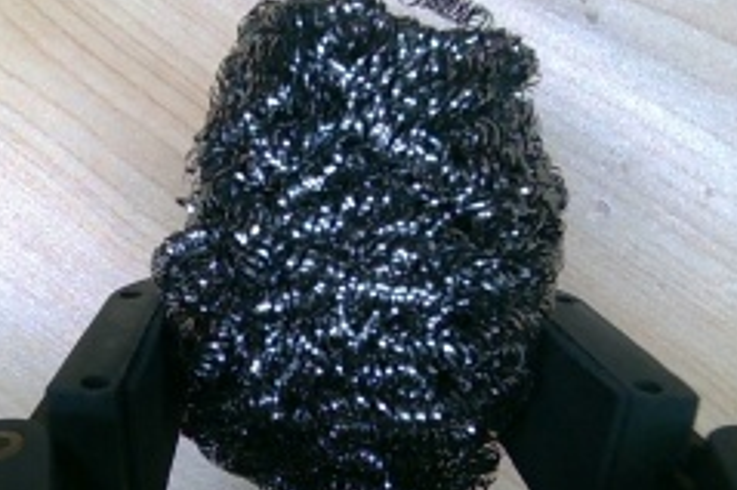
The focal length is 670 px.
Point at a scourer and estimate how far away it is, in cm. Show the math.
Pixel: (353, 272)
Opposite edges: (186, 201), (539, 322)
Apparent span = √((539 − 186)² + (322 − 201)²) = 373 px
Real span ≈ 4.6 cm
Depth = focal length × real span / apparent span = 670 × 4.6 / 373 = 8.3 cm
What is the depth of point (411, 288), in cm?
7.5
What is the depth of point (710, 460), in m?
0.069
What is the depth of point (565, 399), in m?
0.082
